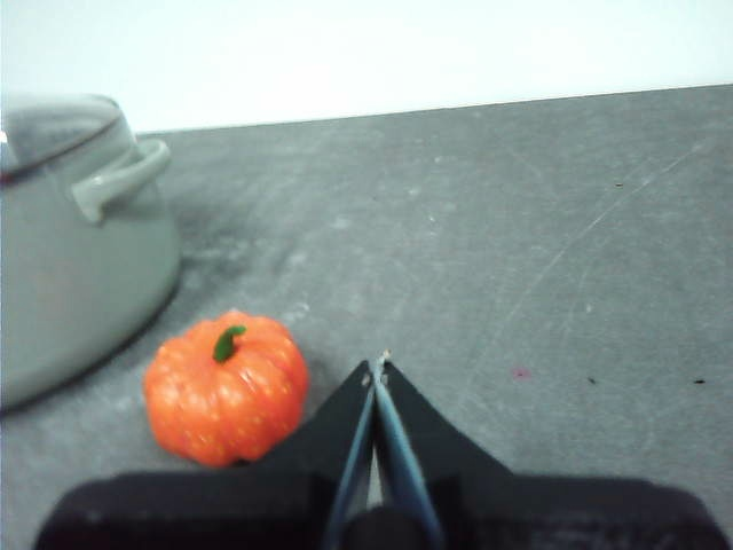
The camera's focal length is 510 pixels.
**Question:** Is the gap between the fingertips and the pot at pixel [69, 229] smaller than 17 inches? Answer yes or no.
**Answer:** yes

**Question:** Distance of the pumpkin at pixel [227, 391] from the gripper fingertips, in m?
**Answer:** 0.135 meters

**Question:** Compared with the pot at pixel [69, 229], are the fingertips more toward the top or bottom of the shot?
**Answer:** bottom

